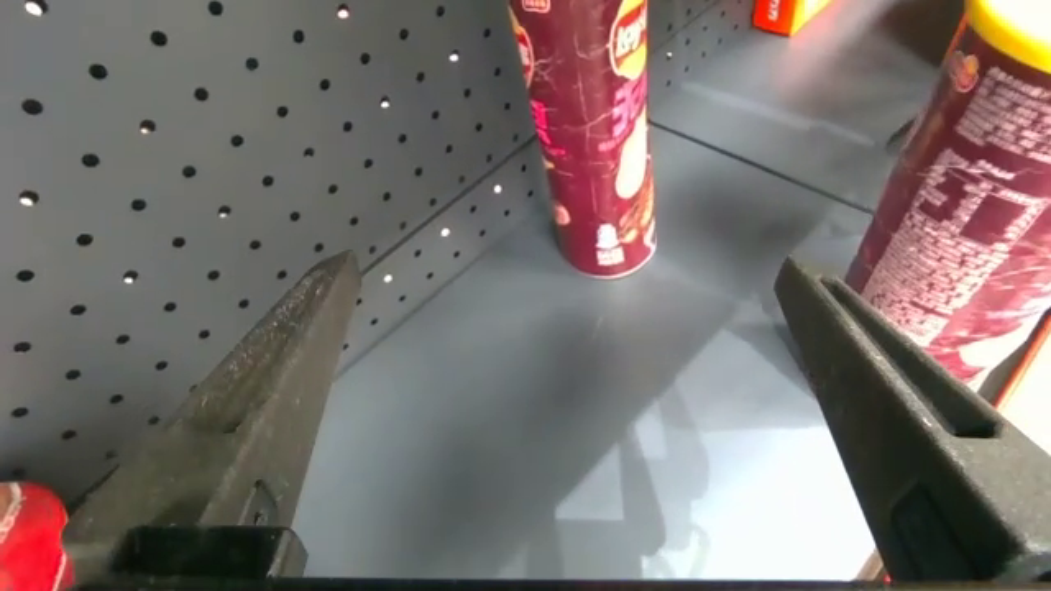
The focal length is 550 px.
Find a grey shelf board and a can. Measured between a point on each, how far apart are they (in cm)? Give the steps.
Grey shelf board: pixel (575, 434), depth: about 29.6 cm
Can: pixel (578, 35), depth: about 24.2 cm
Difference in the image plane: about 19.0 cm
Depth difference = 29.6 - 24.2 = 5.4 cm
Distance = sqrt(difference in the image plane^2 + depth difference^2) = sqrt(19.0^2 + 5.4^2) = 19.8 cm
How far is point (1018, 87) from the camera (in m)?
0.151
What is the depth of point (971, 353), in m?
0.230
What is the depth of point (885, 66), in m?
0.441
